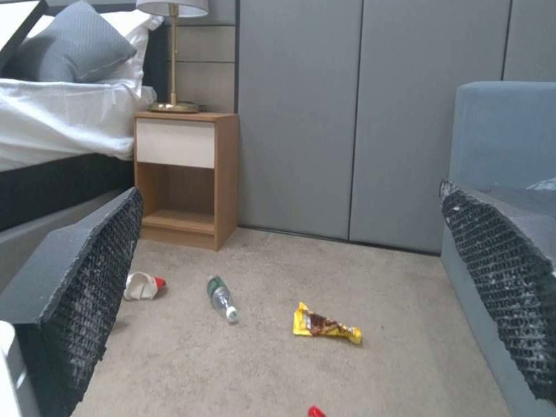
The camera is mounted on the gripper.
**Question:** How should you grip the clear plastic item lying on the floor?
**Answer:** Gently around its middle, without crushing it

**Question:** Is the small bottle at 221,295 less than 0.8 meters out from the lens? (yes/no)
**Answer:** no

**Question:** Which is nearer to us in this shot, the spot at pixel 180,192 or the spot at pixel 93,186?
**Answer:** spot at pixel 93,186

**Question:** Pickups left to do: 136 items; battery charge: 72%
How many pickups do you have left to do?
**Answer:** I have 136 items left to pick up.

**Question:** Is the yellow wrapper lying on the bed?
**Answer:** No, the yellow wrapper is on the floor.

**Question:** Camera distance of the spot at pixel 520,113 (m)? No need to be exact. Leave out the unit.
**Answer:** 1.3

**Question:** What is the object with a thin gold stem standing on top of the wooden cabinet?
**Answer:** A table lamp

